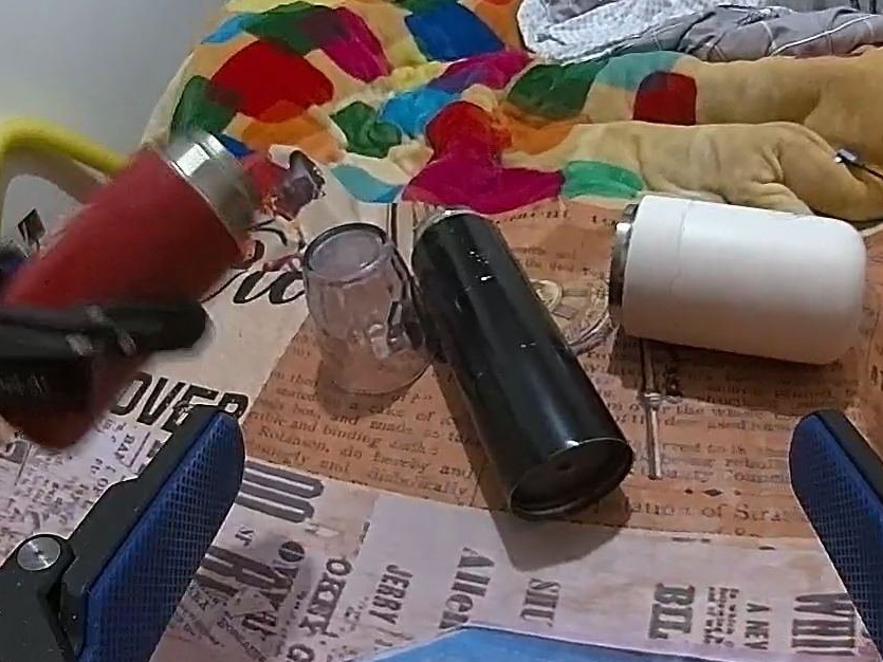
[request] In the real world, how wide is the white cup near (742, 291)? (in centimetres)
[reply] 8 centimetres.
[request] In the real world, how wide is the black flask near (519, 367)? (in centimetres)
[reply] 6 centimetres.
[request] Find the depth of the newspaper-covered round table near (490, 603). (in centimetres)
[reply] 27 centimetres.
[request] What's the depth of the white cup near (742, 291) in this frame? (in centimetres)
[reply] 32 centimetres.
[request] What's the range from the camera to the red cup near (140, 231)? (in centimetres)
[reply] 19 centimetres.
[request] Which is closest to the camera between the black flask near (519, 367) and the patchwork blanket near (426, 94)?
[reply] The black flask.
